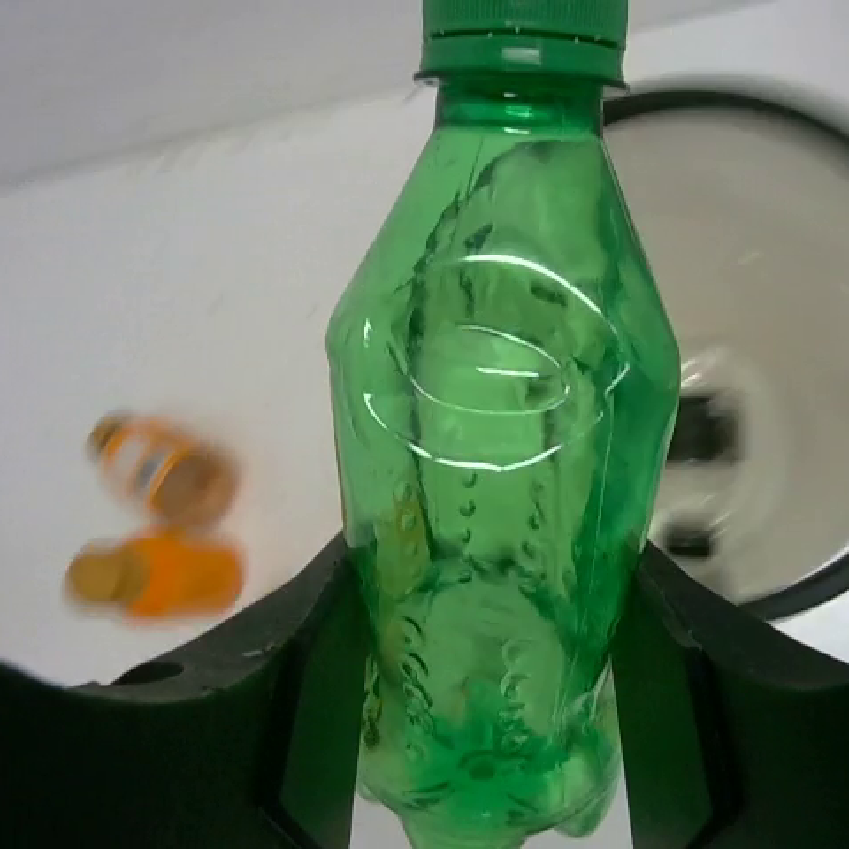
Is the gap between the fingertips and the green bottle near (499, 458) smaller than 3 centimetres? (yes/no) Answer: No
